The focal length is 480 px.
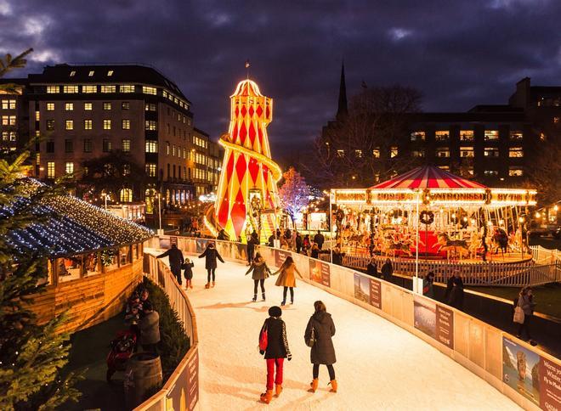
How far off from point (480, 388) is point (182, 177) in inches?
2575

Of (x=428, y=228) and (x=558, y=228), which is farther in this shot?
(x=558, y=228)

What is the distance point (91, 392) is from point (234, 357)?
2745mm

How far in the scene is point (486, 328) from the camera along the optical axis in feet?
27.8

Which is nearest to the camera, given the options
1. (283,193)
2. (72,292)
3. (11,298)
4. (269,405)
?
(11,298)

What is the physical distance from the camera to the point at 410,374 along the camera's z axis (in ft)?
29.6

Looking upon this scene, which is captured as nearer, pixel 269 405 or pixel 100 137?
pixel 269 405

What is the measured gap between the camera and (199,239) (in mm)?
27172

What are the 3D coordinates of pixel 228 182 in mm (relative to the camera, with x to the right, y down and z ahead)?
(-3202, -1432, 29703)

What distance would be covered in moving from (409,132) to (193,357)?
60.7m

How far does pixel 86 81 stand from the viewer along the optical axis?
61.4 meters

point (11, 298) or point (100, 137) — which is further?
point (100, 137)

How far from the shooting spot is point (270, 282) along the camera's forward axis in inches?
736

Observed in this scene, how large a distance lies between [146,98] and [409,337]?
185 feet

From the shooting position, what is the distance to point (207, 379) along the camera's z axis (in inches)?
340

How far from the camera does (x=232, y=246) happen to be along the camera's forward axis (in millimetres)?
24938

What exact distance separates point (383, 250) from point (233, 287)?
30.6 ft

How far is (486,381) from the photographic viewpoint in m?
8.58

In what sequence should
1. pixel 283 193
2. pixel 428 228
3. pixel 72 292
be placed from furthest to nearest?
pixel 283 193 > pixel 428 228 > pixel 72 292

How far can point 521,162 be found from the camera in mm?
66188

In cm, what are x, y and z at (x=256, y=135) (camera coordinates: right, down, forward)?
(-150, -433, 2997)

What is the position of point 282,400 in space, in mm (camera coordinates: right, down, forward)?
(34, 3084, 7668)

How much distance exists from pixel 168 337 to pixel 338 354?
3478mm
